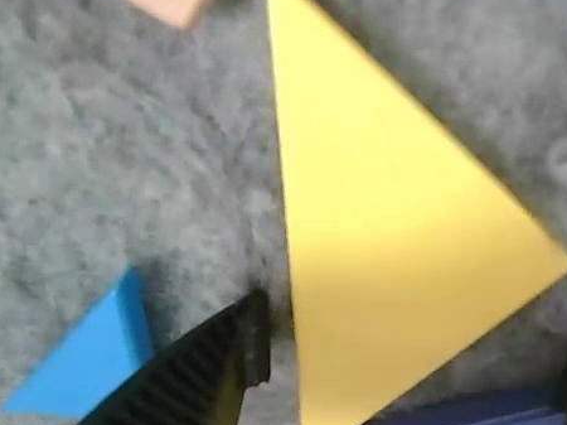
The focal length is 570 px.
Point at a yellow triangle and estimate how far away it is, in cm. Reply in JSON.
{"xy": [416, 252], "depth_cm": 10.0}
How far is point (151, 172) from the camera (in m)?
0.102
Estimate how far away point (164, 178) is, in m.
0.102
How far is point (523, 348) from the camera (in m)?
0.117
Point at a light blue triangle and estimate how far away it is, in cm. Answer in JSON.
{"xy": [107, 347], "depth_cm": 11.2}
